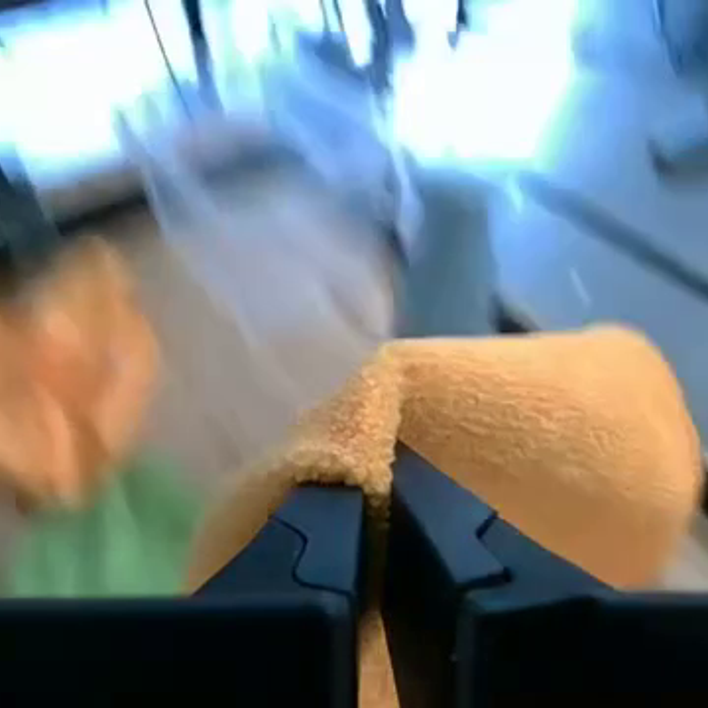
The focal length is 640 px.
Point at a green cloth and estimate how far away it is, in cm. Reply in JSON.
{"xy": [105, 549], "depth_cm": 42.1}
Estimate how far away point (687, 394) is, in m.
1.64
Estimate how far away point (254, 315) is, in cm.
61.2
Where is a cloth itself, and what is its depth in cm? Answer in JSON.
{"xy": [12, 384], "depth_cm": 53.3}
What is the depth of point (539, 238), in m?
2.13
